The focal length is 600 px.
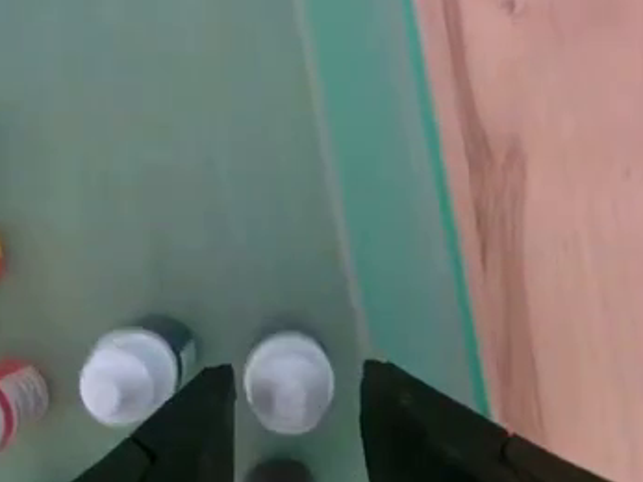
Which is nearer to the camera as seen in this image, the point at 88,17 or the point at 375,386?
the point at 375,386

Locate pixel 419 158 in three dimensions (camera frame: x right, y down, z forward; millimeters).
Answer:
(23, -20, 153)

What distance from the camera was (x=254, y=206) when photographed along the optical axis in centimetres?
15.4

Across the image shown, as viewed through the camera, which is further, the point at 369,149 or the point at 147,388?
the point at 369,149

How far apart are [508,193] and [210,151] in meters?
0.074

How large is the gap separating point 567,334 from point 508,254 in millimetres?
24

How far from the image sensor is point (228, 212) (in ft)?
0.503

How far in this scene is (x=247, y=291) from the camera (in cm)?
15.3

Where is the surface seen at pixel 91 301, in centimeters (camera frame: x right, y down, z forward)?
(-6.0, 1.6, 15.0)

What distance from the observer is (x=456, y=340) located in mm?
154

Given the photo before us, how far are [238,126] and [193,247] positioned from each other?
3.3cm

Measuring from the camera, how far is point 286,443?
0.498ft

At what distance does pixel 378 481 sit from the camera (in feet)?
0.312

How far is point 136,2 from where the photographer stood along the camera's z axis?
15.0 centimetres

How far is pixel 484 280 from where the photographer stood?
0.154 meters

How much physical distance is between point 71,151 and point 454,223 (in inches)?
3.90

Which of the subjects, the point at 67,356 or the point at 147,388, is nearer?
the point at 147,388

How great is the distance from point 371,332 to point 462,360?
2.3 cm

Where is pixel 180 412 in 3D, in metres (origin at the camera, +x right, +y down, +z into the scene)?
(-0.019, 0.024, 0.080)

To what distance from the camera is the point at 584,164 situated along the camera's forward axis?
0.156 metres

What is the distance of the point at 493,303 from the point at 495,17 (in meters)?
0.069
